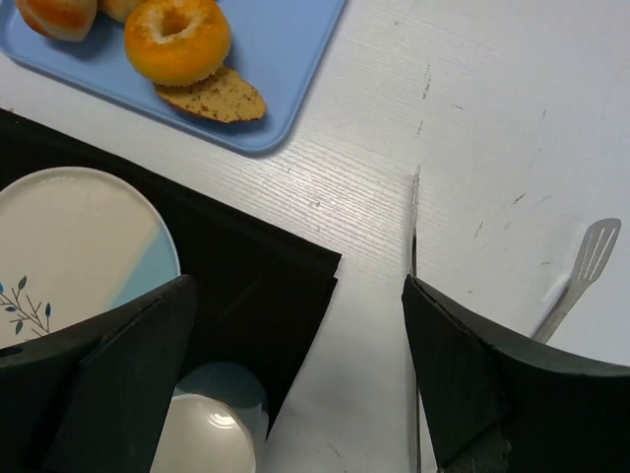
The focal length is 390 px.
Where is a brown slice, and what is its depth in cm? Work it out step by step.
Pixel: (223, 99)
Endpoints: (165, 100), (257, 91)
Size in the image = sqrt((257 - 165)^2 + (100 - 91)^2) = 92 px
Physical size ≈ 7.8 cm
Depth = focal length * physical size / size in the image = 390 * 7.8 / 92 = 33.1 cm
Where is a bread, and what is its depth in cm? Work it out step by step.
Pixel: (64, 20)
Endpoints: (24, 20), (94, 20)
Size in the image = 94 - 24 = 70 px
Physical size ≈ 5.9 cm
Depth = focal length * physical size / size in the image = 390 * 5.9 / 70 = 32.9 cm
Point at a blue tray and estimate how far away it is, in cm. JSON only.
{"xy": [281, 36], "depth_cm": 35.4}
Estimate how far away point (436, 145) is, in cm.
34.4
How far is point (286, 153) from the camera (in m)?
0.350
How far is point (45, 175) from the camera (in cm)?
34.3
